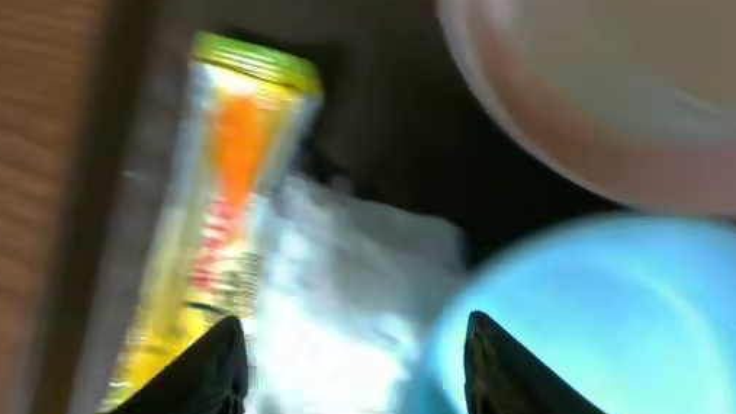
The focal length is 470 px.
[INFO] shallower of the crumpled white tissue at pixel (337, 294) and point (112, 10): the crumpled white tissue at pixel (337, 294)
[INFO] the light blue bowl at pixel (626, 331) ↔ point (112, 10) distance: 0.211 m
[INFO] viewer distance to point (510, 106): 0.160 m
[INFO] front-most of point (562, 390), the light blue bowl at pixel (626, 331): point (562, 390)
[INFO] point (370, 272) depth (from camera): 0.145 m
